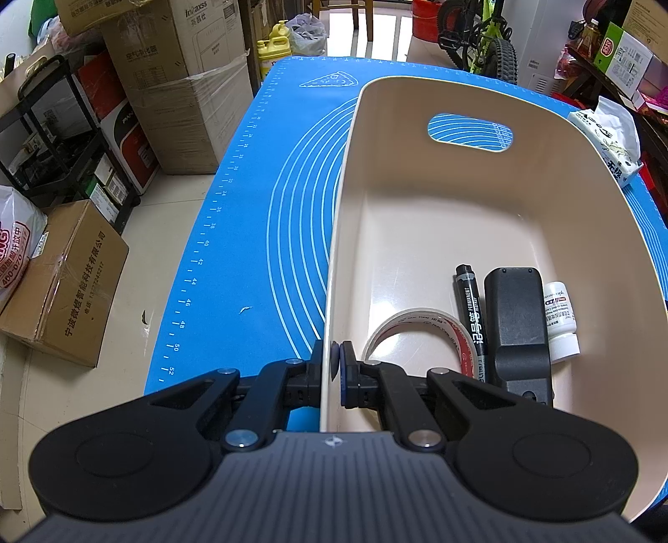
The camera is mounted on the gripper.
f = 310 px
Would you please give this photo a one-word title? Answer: Workspace
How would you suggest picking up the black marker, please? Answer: Grip it gently around its barrel.
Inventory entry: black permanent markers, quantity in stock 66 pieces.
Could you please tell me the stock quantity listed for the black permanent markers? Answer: The listed stock quantity is 66 pieces.
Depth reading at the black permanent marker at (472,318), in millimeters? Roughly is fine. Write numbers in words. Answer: Two hundred eleven millimetres.
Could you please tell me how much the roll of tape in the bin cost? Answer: I'm afraid the photo doesn't show what the roll of tape cost.
